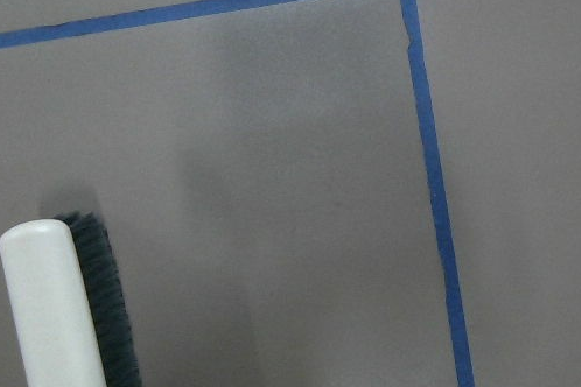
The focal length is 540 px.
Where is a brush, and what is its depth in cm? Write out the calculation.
Pixel: (71, 321)
Opposite edges: (24, 364), (132, 342)
Apparent span = √((132 - 24)² + (364 - 342)²) = 110 px
Physical span ≈ 6.4 cm
Distance = focal length × physical span / apparent span = 540 × 6.4 / 110 = 31.4 cm
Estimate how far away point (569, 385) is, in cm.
33.0
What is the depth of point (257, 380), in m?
0.337
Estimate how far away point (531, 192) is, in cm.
33.6
